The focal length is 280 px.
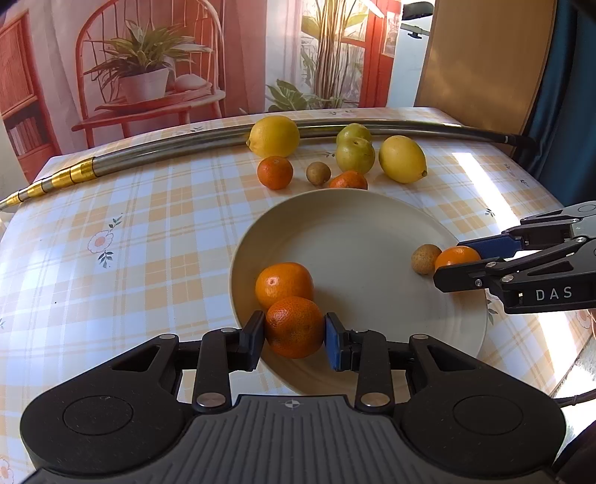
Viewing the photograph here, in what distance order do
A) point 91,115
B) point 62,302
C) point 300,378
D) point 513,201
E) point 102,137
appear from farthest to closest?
point 102,137, point 91,115, point 513,201, point 62,302, point 300,378

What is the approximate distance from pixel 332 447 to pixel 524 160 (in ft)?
2.823

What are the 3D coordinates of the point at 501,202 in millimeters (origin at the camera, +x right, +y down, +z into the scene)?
(303, -70, 317)

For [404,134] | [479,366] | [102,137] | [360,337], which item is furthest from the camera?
[102,137]

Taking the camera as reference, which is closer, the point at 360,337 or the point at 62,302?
the point at 360,337

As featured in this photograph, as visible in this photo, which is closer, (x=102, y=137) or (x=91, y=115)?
(x=91, y=115)

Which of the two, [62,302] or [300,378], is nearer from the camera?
[300,378]

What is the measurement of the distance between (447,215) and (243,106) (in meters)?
0.647

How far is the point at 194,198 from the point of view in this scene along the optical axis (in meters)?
0.282

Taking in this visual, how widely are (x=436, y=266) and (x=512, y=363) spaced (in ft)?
0.383

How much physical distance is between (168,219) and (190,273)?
7.7cm

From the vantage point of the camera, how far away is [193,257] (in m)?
0.230

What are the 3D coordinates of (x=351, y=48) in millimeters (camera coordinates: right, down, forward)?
(165, -567, 617)

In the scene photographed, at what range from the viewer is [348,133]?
1.073ft

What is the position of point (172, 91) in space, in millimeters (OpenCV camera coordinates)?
(-322, -429, 608)

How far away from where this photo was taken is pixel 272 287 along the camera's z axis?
175mm

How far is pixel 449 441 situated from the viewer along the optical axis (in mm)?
41

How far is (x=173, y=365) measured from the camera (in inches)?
3.17

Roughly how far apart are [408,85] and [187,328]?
1.165m

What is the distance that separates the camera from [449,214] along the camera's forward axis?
287mm

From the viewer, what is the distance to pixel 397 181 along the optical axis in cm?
31.1

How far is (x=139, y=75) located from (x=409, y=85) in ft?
3.253

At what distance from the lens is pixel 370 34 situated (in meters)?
0.590
